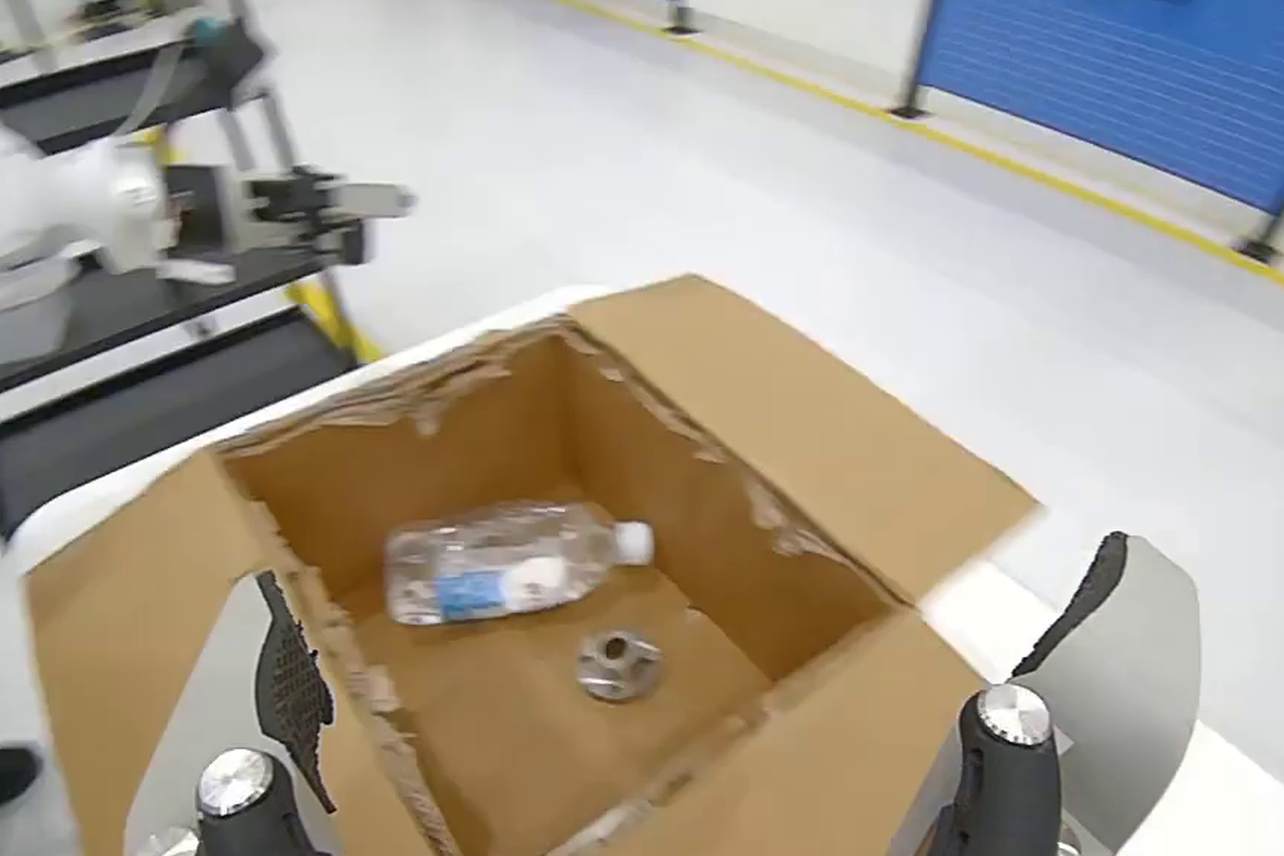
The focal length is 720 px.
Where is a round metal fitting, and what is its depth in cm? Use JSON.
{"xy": [620, 659], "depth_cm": 47.2}
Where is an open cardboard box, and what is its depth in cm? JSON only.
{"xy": [817, 399], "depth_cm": 43.9}
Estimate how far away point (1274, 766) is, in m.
1.13
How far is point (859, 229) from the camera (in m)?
2.25
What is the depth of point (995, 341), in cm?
187.9
